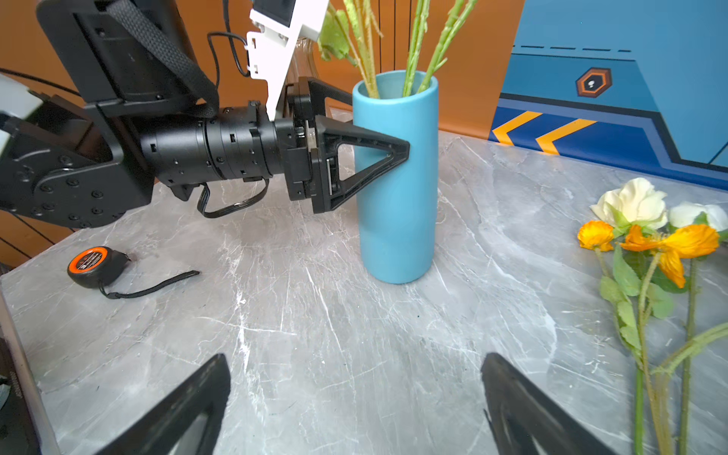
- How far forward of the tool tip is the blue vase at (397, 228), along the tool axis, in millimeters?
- Something like 169 millimeters.
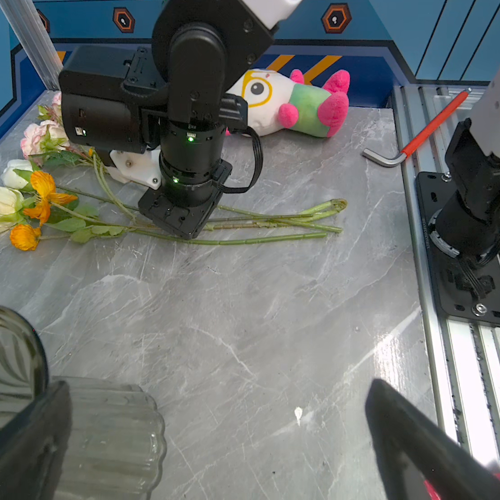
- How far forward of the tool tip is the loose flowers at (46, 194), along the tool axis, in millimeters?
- Something like 313 millimeters.
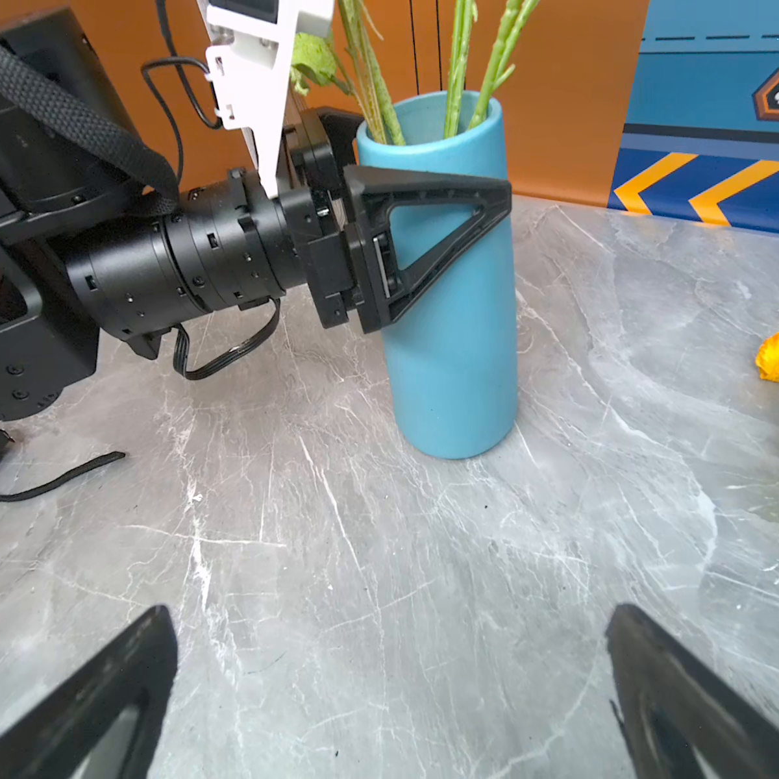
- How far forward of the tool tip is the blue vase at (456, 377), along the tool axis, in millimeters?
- Something like 186 millimeters.
